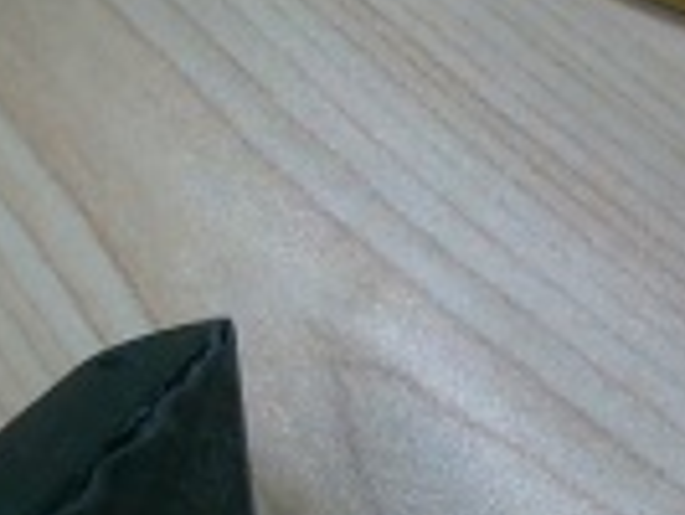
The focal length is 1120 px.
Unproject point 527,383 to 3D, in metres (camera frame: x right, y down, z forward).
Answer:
(0.018, 0.012, 0.110)

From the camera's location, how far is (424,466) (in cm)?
10.8

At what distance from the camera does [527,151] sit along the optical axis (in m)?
0.124

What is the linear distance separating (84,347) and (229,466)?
0.128ft

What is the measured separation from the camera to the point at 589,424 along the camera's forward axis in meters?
0.106

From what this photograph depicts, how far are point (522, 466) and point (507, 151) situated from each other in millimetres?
37

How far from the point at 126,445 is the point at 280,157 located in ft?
0.200

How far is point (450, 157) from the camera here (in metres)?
0.126

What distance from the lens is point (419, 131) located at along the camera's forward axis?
12.8cm

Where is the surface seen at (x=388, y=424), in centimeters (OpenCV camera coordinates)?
(0.5, 1.6, 11.1)

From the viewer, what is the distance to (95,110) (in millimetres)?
138

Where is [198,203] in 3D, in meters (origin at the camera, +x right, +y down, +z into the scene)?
(-0.015, -0.006, 0.129)

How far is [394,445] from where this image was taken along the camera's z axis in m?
0.109

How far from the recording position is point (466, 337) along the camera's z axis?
0.373ft

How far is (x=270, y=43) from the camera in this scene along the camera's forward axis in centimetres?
13.9

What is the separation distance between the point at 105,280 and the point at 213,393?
44 millimetres

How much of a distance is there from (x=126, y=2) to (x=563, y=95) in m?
0.055

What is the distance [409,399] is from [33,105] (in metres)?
0.059
